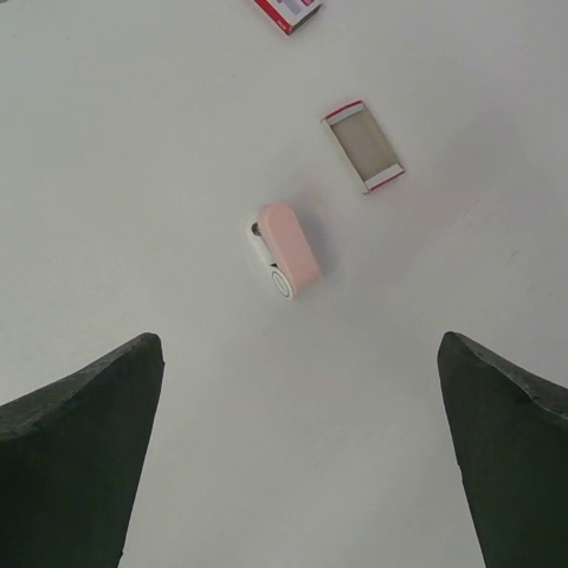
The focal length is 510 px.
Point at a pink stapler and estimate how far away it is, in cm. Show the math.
Pixel: (289, 250)
Opposite edges: (263, 207), (304, 289)
Apparent span = sqrt((304 - 263)^2 + (289 - 207)^2) = 92 px
Physical span: about 6.1 cm
Distance from the camera = focal length * physical span / apparent span = 510 * 6.1 / 92 = 33.8 cm
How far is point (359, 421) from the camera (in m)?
0.37
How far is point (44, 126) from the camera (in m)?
0.34
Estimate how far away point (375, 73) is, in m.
0.42
